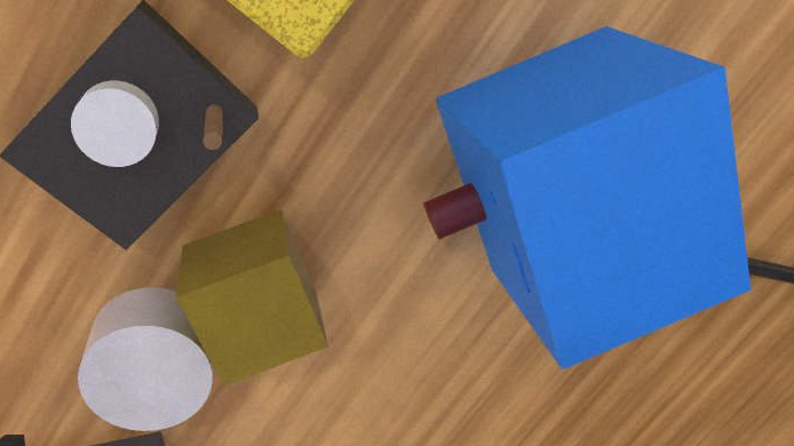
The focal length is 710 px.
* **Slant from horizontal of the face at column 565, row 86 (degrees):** 90
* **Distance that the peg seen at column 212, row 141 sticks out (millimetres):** 29
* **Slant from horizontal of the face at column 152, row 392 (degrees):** 0
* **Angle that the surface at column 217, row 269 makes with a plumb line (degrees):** 0
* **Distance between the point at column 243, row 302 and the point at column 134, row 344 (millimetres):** 43
